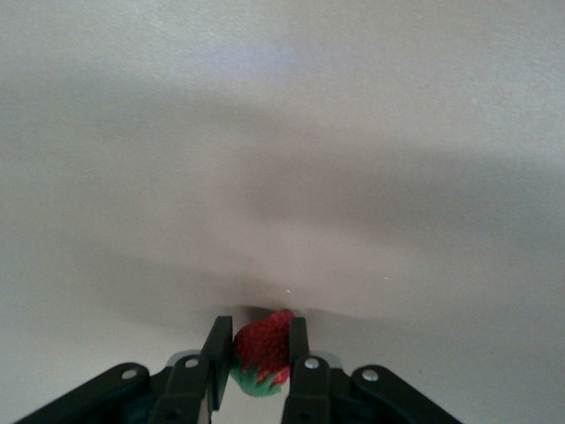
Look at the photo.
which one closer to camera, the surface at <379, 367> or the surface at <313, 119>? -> the surface at <379, 367>
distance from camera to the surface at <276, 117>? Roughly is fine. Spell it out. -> six inches
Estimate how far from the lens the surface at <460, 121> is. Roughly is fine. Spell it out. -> five inches
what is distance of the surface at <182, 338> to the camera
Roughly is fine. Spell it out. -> seven inches
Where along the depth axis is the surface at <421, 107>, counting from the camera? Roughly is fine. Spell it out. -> five inches
